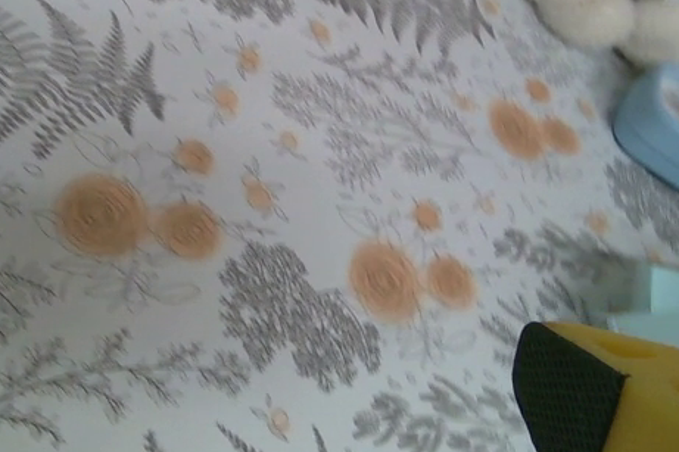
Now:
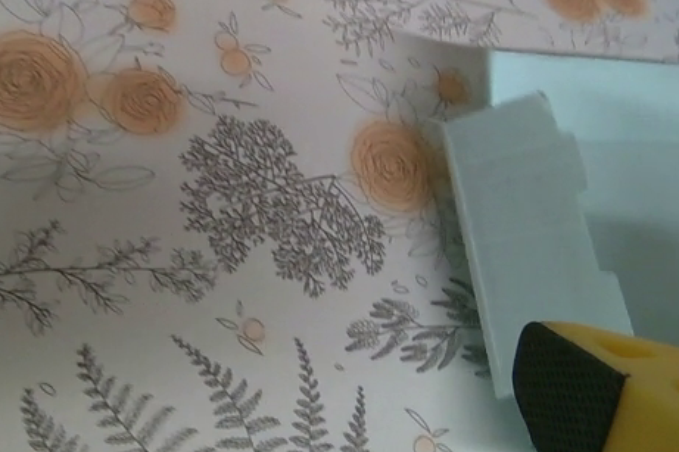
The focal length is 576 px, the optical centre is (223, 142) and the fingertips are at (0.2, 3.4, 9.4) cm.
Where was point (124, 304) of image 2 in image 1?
[179, 397]
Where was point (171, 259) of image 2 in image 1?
[214, 360]
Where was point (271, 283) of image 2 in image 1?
[292, 380]
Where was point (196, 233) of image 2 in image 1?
[233, 338]
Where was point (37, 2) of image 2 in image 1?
[107, 150]
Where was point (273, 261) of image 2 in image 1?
[293, 361]
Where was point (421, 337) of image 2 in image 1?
[414, 427]
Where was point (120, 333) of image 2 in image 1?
[176, 421]
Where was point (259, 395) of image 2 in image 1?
out of view
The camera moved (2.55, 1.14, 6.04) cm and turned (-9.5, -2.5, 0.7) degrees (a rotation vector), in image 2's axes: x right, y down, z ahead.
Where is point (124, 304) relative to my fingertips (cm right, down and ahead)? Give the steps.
In image 1: (179, 397)
Lens distortion: small
Corrected for the turn = (179, 397) rotated by (9.5, 2.5, -0.7) degrees = (208, 290)
Parallax in x = 208 − 124 = 84 px
Pixels from centre = 208 − 223 = -15 px
Depth = (focal length × move right − pixels from centre × move ahead) / parallax = (576 × 2.55 − (-15) × 6.04) / 84 = (1468.8 − (-90.6)) / 84 = 1559.4 / 84 = 18.6 cm
Right of the camera = (x − centre x) × depth / focal length = (124 − 223) × 18.6 / 576 = -3.2 cm
Down from the camera = (y − centre y) × depth / focal length = (304 − 142) × 18.6 / 576 = 5.2 cm
From the fingertips = (right, down, depth) − fingertips = (-3.2, 5.2, 18.6) − (0.2, 3.4, 9.4) = (-3.4, 1.8, 9.2) cm
If I closed now, would that point be between the fingertips? no
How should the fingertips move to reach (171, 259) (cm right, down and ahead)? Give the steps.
In image 1: (214, 360)
Lens distortion: small
Corrected for the turn = (214, 360) rotated by (9.5, 2.5, -0.7) degrees = (241, 256)
Parallax in x = 241 − 171 = 70 px
Pixels from centre = 241 − 223 = 18 px
Depth = (focal length × move right − pixels from centre × move ahead) / parallax = (576 × 2.55 − 18 × 6.04) / 70 = (1468.8 − 108.72) / 70 = 1360.08 / 70 = 19.4 cm
Right of the camera = (x − centre x) × depth / focal length = (171 − 223) × 19.4 / 576 = -1.8 cm
Down from the camera = (y − centre y) × depth / focal length = (259 − 142) × 19.4 / 576 = 3.9 cm
From the fingertips = (right, down, depth) − fingertips = (-1.8, 3.9, 19.4) − (0.2, 3.4, 9.4) = (-2.0, 0.5, 10.0) cm
If I closed now, would that point be between the fingertips? no
